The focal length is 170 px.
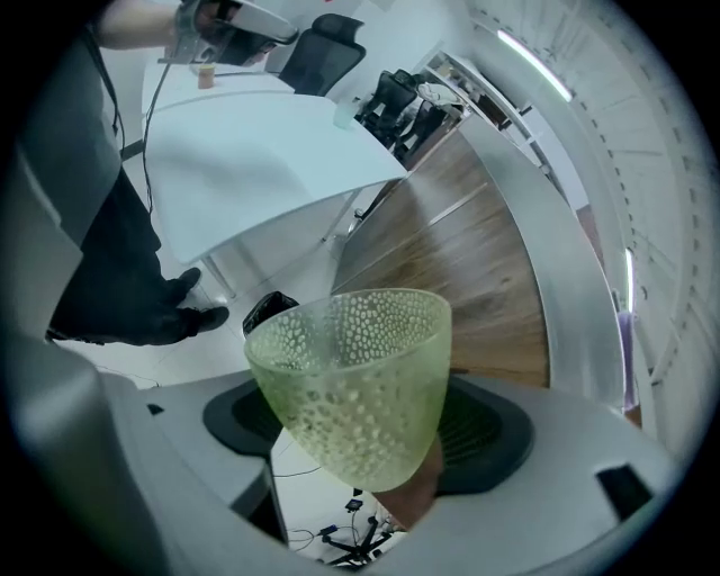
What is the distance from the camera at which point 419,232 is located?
409 millimetres

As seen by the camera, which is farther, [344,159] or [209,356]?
[209,356]

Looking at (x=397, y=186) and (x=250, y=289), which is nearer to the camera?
(x=397, y=186)

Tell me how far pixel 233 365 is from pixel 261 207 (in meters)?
0.897

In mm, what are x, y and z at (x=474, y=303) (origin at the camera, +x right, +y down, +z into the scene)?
(166, 27, 221)

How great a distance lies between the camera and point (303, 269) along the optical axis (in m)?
1.089

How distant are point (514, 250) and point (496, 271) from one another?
0.040m

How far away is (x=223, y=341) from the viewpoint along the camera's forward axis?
0.750 m

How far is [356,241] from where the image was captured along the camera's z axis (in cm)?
91.7

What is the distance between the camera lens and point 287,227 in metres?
1.110

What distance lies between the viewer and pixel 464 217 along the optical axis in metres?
0.287

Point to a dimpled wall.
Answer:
(350,361)

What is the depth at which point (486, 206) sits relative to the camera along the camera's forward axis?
0.244 metres

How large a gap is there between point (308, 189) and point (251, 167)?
14.6 centimetres

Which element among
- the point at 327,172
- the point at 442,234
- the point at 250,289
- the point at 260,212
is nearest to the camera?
the point at 260,212

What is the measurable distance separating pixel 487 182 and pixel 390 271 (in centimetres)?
31.0

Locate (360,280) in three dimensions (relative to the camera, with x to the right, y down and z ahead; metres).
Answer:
(-0.003, -0.017, 0.633)

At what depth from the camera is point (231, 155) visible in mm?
277
